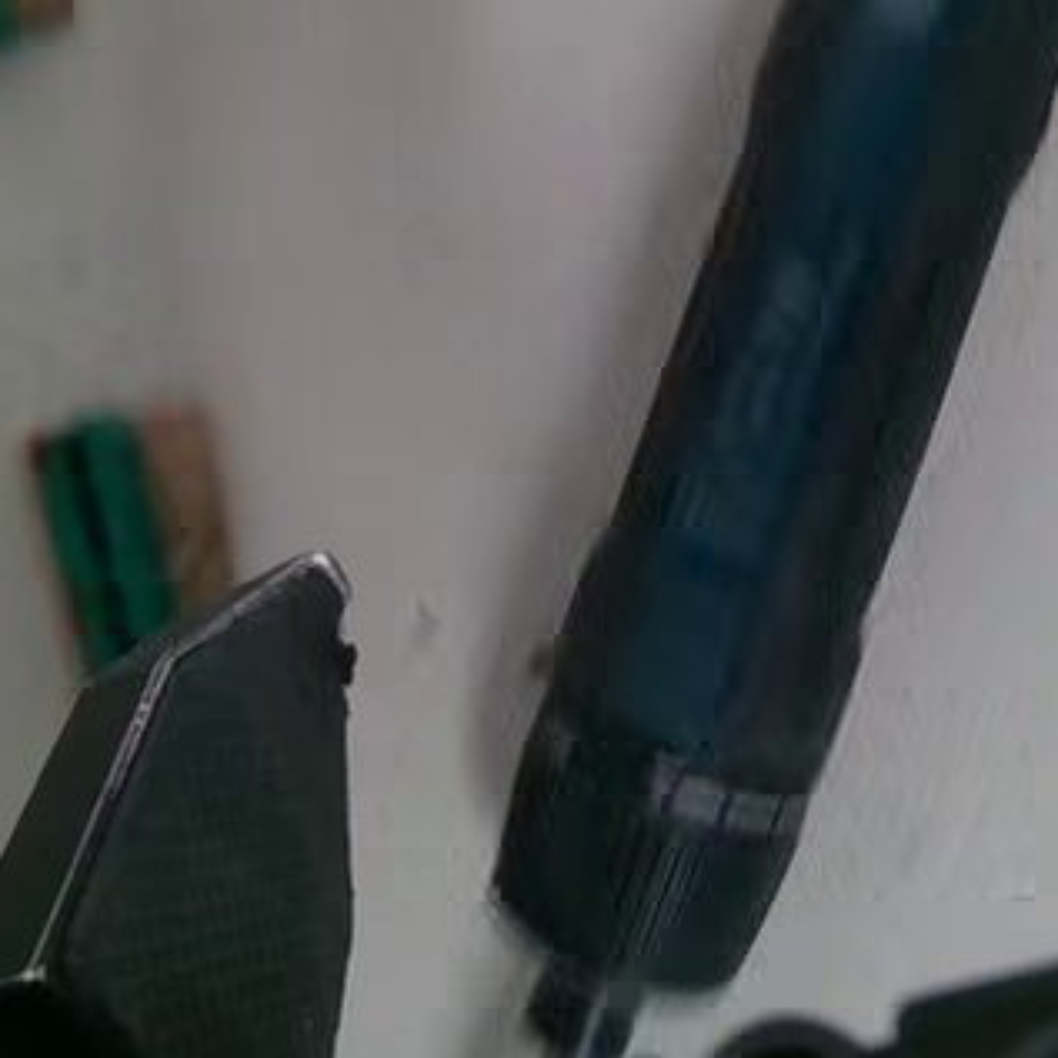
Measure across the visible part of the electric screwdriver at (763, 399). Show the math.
True span ~ 3.1 cm
Endpoints: (665, 366), (920, 454)
Apparent span = sqrt((920 - 665)**2 + (454 - 366)**2) = 270 px
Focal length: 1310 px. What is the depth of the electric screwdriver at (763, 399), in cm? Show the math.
Depth = focal length * true span / apparent span = 1310 * 3.1 / 270 = 15.0 cm
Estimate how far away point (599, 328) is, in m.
0.172
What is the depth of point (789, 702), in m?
0.147
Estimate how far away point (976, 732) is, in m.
0.171
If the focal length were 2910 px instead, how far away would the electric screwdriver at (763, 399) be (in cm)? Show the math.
Depth = focal length * true span / apparent span = 2910 * 3.1 / 270 = 33.4 cm
